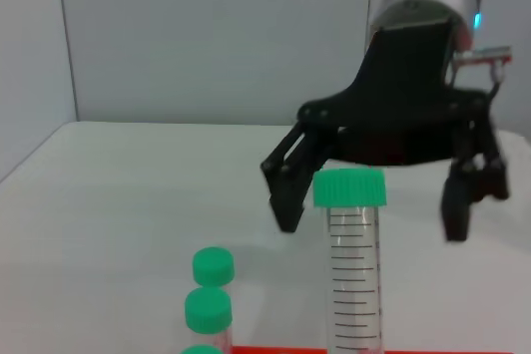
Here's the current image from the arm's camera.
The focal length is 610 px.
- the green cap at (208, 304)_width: 20 millimeters
